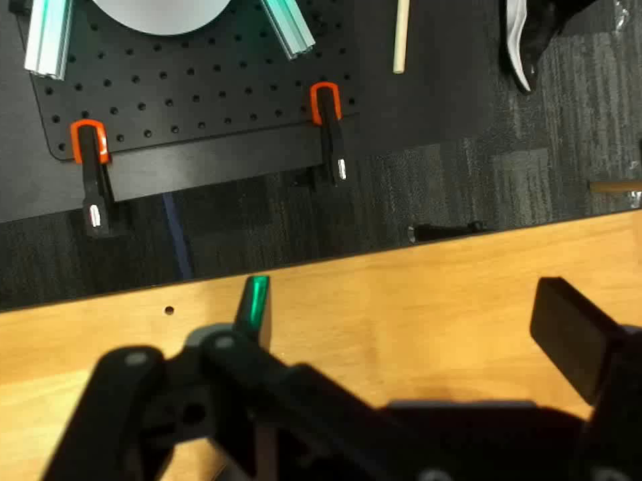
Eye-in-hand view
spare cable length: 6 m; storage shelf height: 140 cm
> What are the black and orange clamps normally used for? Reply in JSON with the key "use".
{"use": "holding things firmly in place"}
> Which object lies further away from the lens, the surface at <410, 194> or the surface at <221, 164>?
The surface at <410, 194>.
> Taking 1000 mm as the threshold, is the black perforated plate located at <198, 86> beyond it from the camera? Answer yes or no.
No.
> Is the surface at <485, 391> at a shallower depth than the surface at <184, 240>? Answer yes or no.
Yes.
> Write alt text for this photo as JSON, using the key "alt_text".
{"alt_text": "View from above of a wooden tabletop beside a dark surface, where a black perforated plate is held by two black and orange clamps, with dark gripper parts in the foreground."}
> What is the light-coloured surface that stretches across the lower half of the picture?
It is a wooden tabletop.
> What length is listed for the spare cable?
The spare cable is listed as 6 m long.
